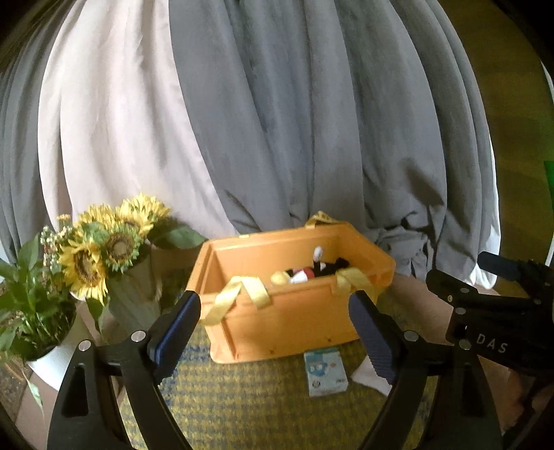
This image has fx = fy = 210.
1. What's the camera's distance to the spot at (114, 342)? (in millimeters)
About 314 mm.
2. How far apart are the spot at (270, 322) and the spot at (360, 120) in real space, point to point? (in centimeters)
Best guess: 45.6 cm.
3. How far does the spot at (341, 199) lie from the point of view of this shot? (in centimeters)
Depth: 42.5 cm.
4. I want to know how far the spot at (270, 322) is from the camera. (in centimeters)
Maybe 27.6 cm.
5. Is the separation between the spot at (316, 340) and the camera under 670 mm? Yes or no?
yes
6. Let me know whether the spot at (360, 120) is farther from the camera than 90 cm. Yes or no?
no
